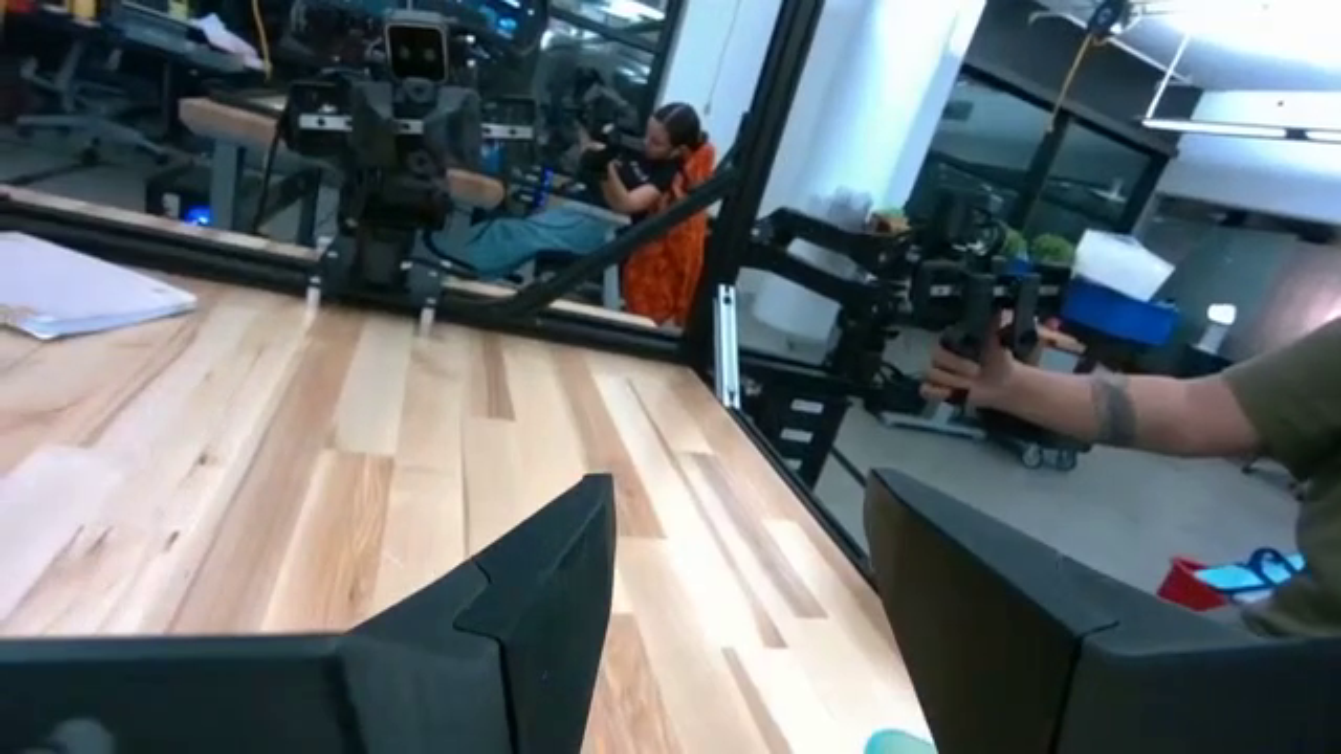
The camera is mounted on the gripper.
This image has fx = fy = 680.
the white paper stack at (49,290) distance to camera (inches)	19.8
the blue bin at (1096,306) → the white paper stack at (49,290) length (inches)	146.4
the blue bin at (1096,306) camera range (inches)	127.7
